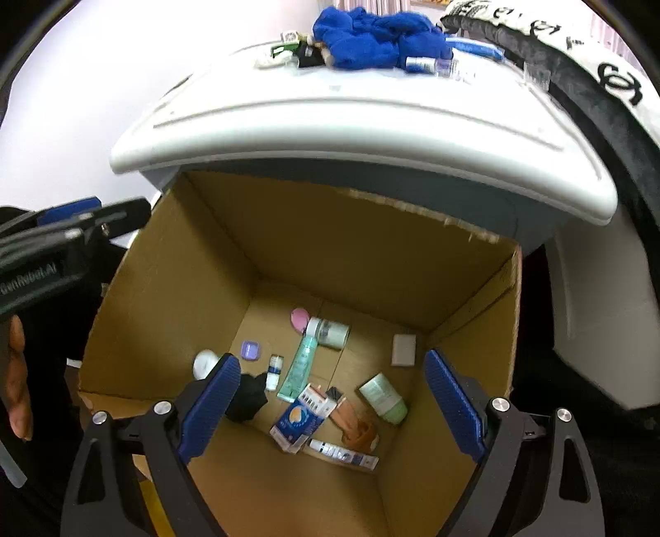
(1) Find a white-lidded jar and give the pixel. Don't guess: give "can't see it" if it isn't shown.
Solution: (328, 331)
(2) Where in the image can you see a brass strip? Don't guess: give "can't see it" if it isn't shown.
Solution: can't see it
